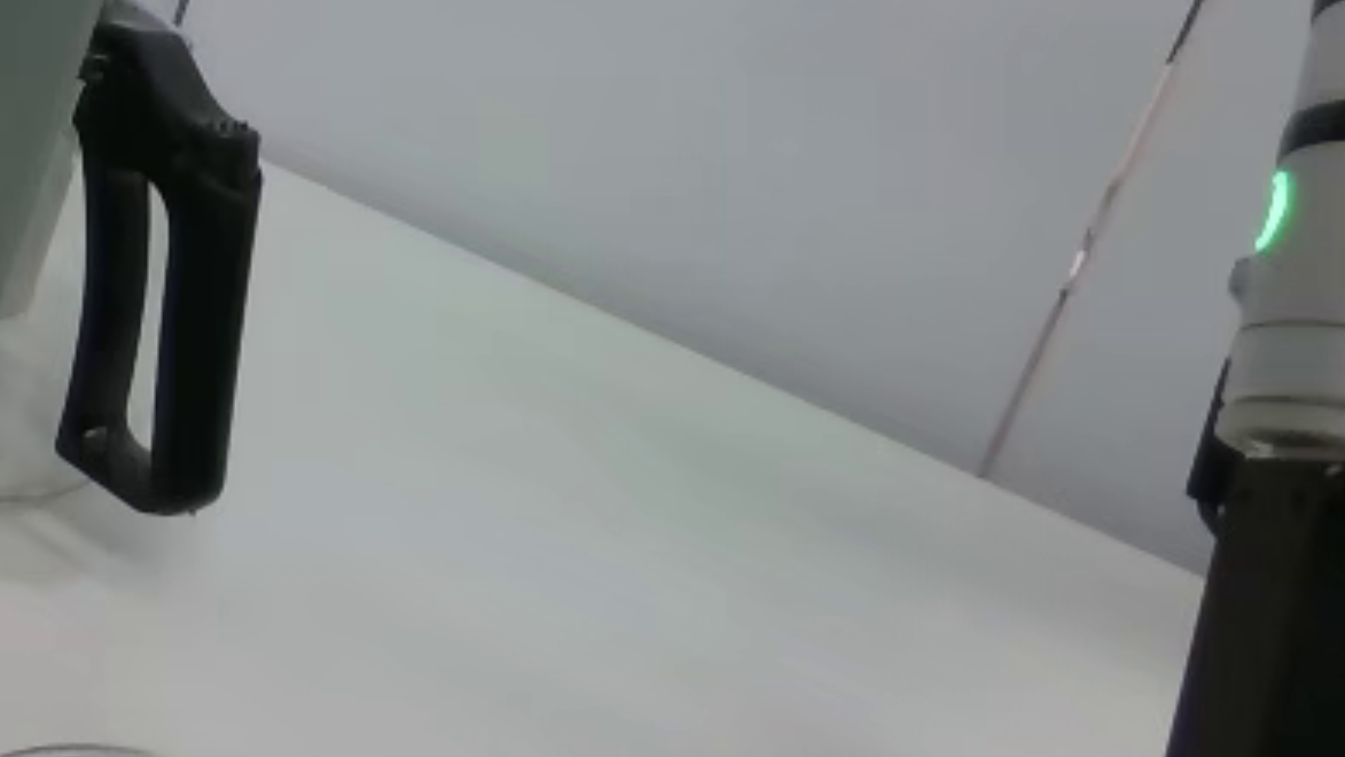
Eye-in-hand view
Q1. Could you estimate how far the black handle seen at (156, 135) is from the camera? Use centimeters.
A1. 46.7 cm

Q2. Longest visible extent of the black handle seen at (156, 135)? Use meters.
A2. 0.110 m

